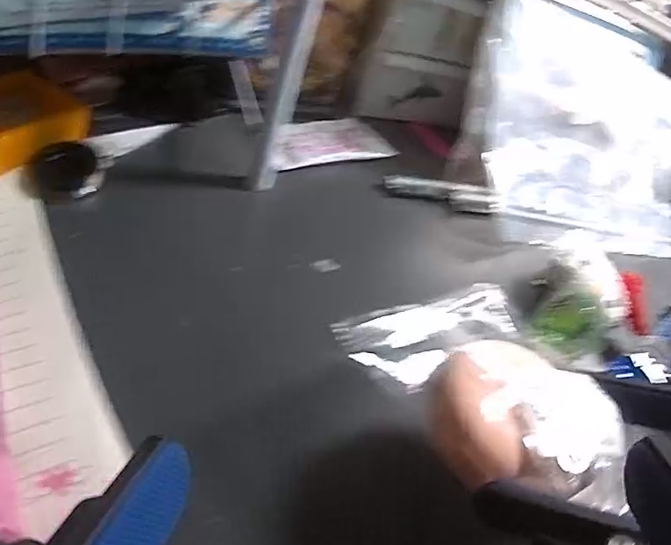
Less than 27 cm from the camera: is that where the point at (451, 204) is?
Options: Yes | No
No

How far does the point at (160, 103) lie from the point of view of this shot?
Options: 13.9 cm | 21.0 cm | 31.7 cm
31.7 cm

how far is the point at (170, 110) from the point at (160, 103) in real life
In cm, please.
0.8 cm

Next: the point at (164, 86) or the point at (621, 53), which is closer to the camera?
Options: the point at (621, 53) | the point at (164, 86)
the point at (164, 86)

